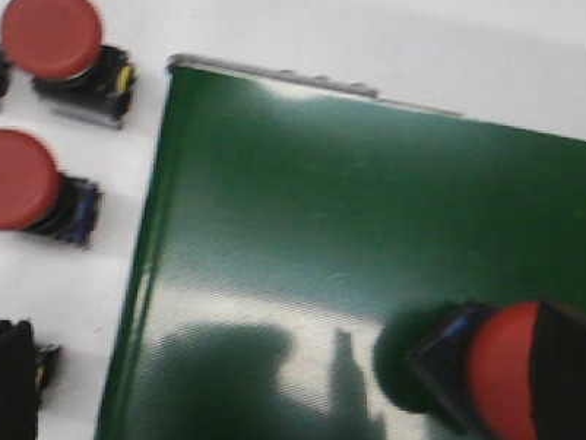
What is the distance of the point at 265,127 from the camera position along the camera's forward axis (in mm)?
262

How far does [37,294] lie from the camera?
315 mm

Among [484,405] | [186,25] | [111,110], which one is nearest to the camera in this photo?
[484,405]

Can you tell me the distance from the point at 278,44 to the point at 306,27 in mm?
16

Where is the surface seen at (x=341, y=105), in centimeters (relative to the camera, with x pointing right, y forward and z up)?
(1.8, 26.5, 4.2)

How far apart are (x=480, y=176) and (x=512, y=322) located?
0.08 meters

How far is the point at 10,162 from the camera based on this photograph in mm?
249

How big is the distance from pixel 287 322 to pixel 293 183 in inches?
1.96

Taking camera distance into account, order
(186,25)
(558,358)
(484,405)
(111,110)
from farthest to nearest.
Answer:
(186,25) → (111,110) → (484,405) → (558,358)

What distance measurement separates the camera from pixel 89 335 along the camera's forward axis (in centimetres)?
31.3

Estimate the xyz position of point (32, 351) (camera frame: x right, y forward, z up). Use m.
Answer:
(-0.036, 0.101, -0.018)

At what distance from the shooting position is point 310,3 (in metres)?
0.34

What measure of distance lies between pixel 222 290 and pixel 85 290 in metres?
0.09

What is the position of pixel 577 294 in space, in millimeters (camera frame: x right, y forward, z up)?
(101, 257, -26)

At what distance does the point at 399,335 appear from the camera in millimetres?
252

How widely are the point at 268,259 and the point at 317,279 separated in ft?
0.06

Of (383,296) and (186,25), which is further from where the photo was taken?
(186,25)

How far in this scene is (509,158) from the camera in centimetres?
26.4

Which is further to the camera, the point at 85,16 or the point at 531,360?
the point at 85,16

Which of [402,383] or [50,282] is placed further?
[50,282]

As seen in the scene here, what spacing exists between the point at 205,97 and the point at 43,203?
0.07 m

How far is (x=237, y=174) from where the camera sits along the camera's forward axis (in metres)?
0.26

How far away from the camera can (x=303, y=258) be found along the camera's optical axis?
10.07 inches
